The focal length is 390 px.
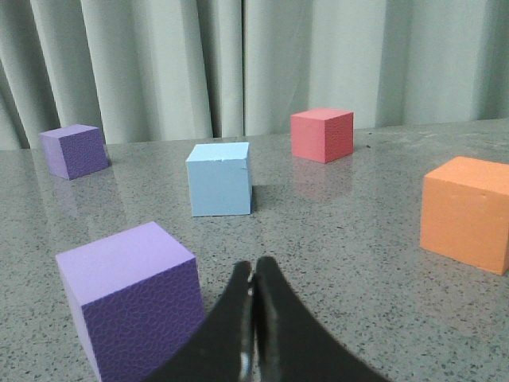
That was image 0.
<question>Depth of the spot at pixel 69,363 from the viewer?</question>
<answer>Roughly 23.1 cm</answer>
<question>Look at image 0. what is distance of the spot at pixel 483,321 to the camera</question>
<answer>Roughly 23.8 cm</answer>
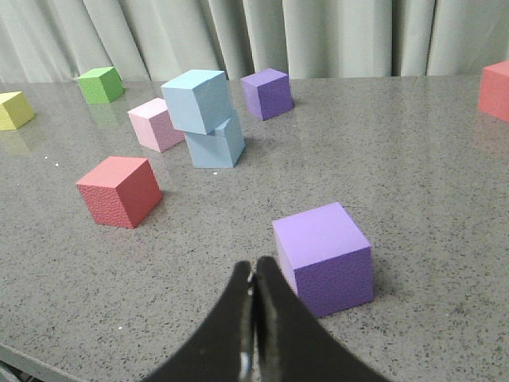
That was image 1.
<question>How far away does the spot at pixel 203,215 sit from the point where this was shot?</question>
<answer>Roughly 46.2 cm</answer>
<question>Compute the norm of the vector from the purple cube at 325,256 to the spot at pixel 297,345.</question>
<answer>Roughly 22.5 cm</answer>
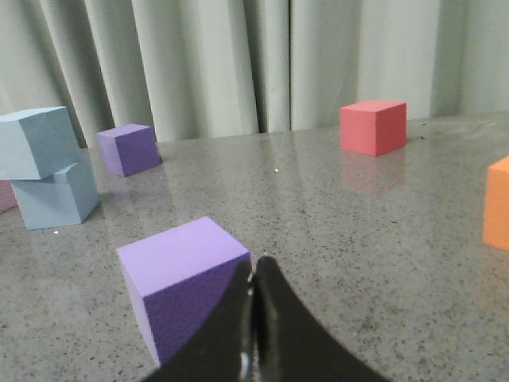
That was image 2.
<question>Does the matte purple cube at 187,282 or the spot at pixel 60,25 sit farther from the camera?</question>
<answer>The spot at pixel 60,25</answer>
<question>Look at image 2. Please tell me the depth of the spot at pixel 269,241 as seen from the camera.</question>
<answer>Roughly 34.3 cm</answer>
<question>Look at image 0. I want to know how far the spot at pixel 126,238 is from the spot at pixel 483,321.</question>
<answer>Roughly 22.2 cm</answer>
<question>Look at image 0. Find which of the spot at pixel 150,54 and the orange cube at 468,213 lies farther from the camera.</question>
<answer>The spot at pixel 150,54</answer>
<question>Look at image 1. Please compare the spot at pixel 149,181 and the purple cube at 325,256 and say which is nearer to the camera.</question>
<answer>The purple cube at 325,256</answer>
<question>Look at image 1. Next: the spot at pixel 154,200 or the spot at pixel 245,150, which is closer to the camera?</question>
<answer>The spot at pixel 154,200</answer>
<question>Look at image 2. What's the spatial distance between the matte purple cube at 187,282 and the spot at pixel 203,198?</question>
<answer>Roughly 25.5 cm</answer>
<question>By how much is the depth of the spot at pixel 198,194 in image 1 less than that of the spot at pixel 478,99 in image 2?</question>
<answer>16.8 cm</answer>
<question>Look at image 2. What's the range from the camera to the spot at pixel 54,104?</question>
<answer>Roughly 74.2 cm</answer>
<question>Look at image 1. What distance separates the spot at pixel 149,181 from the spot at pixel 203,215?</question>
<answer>Roughly 8.2 cm</answer>
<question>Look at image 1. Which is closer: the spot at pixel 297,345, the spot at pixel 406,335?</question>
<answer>The spot at pixel 297,345</answer>
